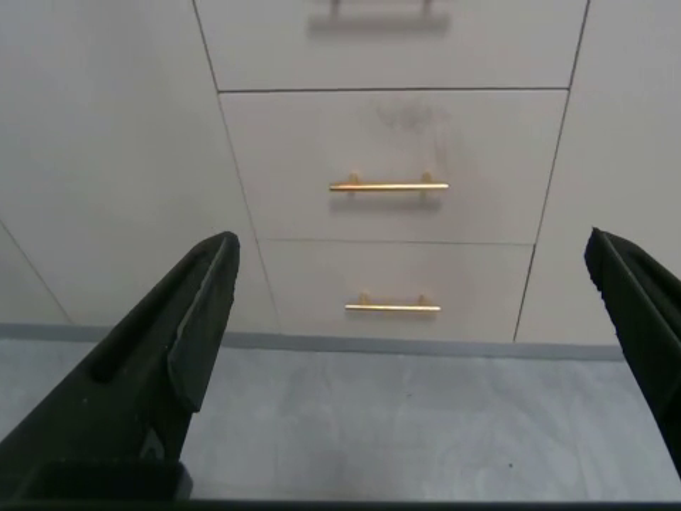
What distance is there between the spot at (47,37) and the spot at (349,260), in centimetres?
About 44.5 cm
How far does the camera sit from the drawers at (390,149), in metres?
About 0.554 m
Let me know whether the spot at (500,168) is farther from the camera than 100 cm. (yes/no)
No
